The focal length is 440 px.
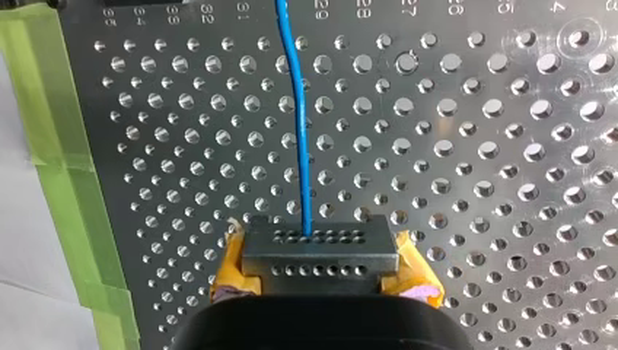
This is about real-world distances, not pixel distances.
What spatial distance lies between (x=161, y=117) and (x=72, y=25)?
7.0cm

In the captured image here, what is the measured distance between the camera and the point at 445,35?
195mm

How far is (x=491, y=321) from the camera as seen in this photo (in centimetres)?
24.6

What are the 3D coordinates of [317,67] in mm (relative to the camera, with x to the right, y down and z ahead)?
(3, -59, 218)

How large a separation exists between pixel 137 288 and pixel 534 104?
27.9 cm

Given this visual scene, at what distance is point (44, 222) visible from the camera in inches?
12.59

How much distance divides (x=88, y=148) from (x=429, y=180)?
0.210m

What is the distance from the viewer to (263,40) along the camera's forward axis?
0.221 metres

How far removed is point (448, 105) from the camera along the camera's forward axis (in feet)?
0.679

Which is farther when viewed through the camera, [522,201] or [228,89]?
[228,89]

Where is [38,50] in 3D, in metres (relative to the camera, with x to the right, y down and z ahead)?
(-0.161, -0.081, 0.261)

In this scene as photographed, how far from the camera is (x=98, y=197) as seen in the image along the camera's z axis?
0.295 metres

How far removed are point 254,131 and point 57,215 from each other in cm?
17.2

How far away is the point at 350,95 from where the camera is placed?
21.8 cm

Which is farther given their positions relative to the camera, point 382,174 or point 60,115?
point 60,115

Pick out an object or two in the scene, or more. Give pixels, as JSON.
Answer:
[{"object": "blue cable", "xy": [299, 124]}]

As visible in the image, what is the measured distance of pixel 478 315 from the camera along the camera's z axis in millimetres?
247

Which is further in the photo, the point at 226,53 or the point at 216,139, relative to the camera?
the point at 216,139
